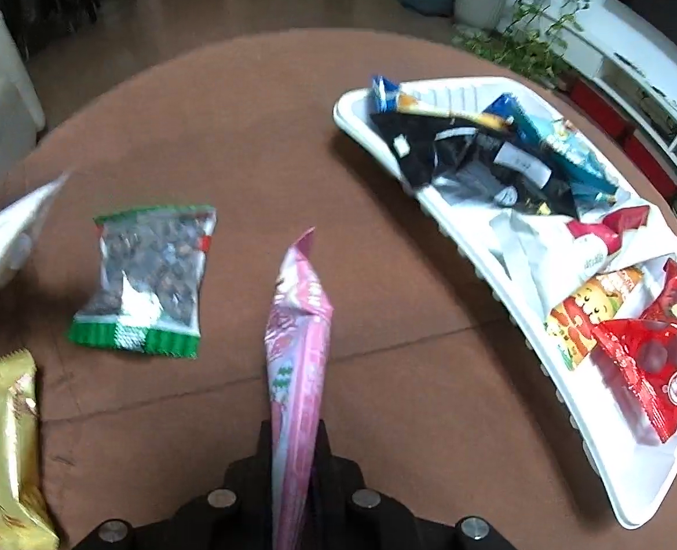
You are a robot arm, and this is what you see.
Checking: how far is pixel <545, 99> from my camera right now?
12.2 in

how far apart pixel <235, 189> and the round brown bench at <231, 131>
2.3 in

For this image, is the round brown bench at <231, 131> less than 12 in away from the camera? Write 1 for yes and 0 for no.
1

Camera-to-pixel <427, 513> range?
4.1 in

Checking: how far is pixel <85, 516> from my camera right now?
3.3 in

